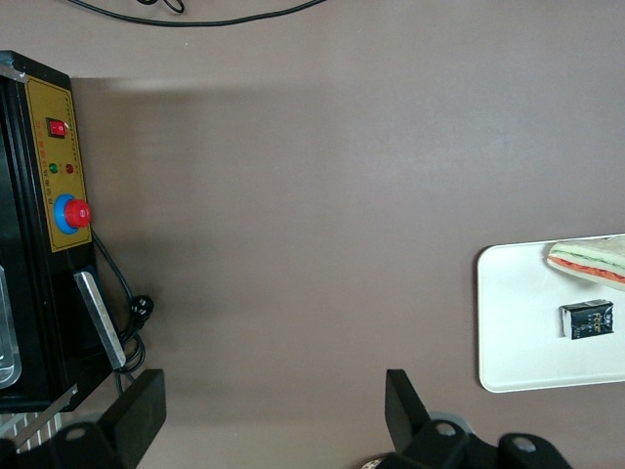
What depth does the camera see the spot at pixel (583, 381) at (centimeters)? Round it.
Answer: It's 65 cm away.
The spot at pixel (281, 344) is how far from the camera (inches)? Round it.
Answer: It's 25 in away.
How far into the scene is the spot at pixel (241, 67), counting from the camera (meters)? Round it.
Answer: Estimated at 0.56 m.
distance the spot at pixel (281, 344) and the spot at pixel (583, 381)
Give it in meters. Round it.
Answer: approx 0.52 m
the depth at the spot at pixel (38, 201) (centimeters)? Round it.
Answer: Roughly 44 cm.
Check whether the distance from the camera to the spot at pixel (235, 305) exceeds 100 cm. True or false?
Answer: False
